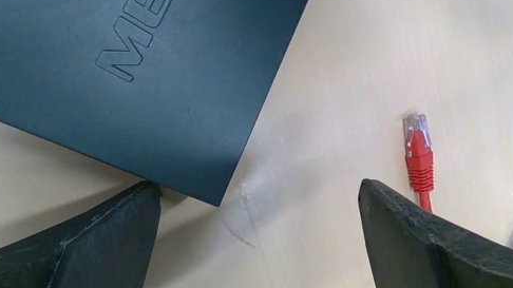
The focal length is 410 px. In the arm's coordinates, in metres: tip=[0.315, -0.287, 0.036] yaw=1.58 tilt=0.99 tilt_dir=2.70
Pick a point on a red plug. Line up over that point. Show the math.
Red plug: at (416, 130)
Where the gripper would land: (229, 180)
Gap right in the image ≈ 0.111 m
Gap up in the image ≈ 0.019 m
Image right, in the arm's axes = (cos(yaw), sin(yaw)) = (cos(1.58), sin(1.58)) = (-0.009, 1.000)
Image up, in the arm's axes = (-sin(yaw), cos(yaw)) = (-1.000, -0.009)
Move = gap right * image right + gap up * image up = 0.111 * (-0.009, 1.000) + 0.019 * (-1.000, -0.009) = (-0.020, 0.111) m
Target = tip + move = (0.315, -0.287) + (-0.020, 0.111) = (0.295, -0.176) m
Distance to move = sqrt((-0.020)^2 + 0.111^2) = 0.113 m
Lined up already (within 0.02 m)? 0.113 >= 0.02, so no
